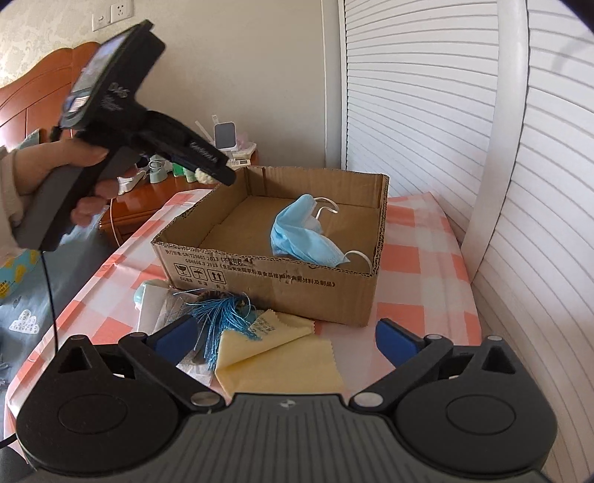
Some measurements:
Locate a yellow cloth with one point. x=281, y=356
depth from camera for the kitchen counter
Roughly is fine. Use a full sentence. I don't see any kitchen counter in this image.
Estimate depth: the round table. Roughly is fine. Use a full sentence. There isn't a round table in this view.
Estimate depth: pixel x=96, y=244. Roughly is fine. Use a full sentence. The estimated depth of pixel x=96, y=244 from the camera is 66 centimetres.
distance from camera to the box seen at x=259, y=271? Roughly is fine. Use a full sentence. The distance between the lens and the box seen at x=259, y=271 is 27 centimetres.
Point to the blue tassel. x=222, y=316
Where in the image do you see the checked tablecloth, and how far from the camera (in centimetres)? x=419, y=268, 34 centimetres
